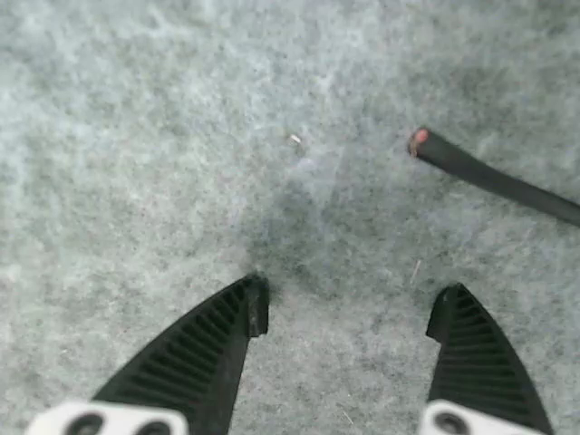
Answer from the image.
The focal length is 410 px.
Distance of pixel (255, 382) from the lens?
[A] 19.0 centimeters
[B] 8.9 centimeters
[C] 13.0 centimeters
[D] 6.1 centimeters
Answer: C
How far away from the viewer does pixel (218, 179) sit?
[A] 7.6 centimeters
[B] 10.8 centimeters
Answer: B
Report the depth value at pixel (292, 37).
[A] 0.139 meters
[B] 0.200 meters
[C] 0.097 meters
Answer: C
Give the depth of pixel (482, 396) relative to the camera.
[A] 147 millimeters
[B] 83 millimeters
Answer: B
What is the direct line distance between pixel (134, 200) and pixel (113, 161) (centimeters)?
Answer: 1.1 centimeters
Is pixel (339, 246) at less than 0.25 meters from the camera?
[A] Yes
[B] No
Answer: A
